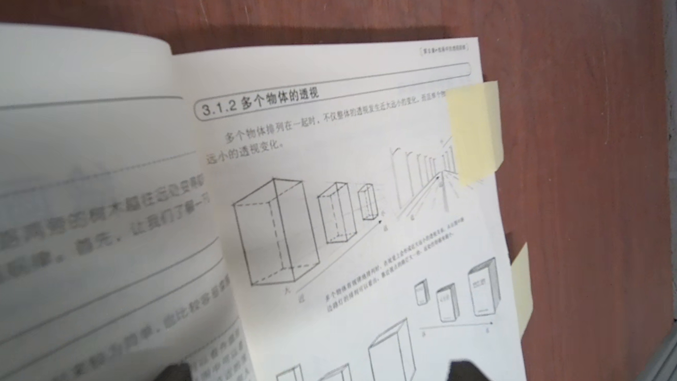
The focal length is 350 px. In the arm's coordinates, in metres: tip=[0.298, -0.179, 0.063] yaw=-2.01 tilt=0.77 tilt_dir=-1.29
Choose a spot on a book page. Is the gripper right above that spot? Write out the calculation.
Book page: pixel (366, 246)
Where the gripper would land: (256, 316)
Error right in the picture ~ 0.053 m
Error up in the picture ~ 0.019 m
Picture right, in the arm's axes = (cos(yaw), sin(yaw)) = (cos(-2.01), sin(-2.01)) = (-0.425, -0.905)
Picture up, in the arm's axes = (-sin(yaw), cos(yaw)) = (0.905, -0.425)
Move = error right * picture right + error up * picture up = 0.053 * (-0.425, -0.905) + 0.019 * (0.905, -0.425) = (-0.005, -0.056) m
New position = tip + move = (0.298, -0.179) + (-0.005, -0.056) = (0.293, -0.235) m
Length of the move = sqrt((-0.005)**2 + (-0.056)**2) = 0.056 m
Lined up (within 0.02 m)? 0.056 >= 0.02, so no
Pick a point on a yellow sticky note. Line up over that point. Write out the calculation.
Yellow sticky note: pixel (473, 101)
Where the gripper would land: (256, 316)
Error right in the picture ~ 0.140 m
Error up in the picture ~ 0.091 m
Picture right, in the arm's axes = (cos(yaw), sin(yaw)) = (cos(-2.01), sin(-2.01)) = (-0.425, -0.905)
Picture up, in the arm's axes = (-sin(yaw), cos(yaw)) = (0.905, -0.425)
Move = error right * picture right + error up * picture up = 0.140 * (-0.425, -0.905) + 0.091 * (0.905, -0.425) = (0.023, -0.165) m
New position = tip + move = (0.298, -0.179) + (0.023, -0.165) = (0.321, -0.344) m
Length of the move = sqrt(0.023**2 + (-0.165)**2) = 0.167 m
Lined up before moving (within 0.02 m)? 0.167 >= 0.02, so no
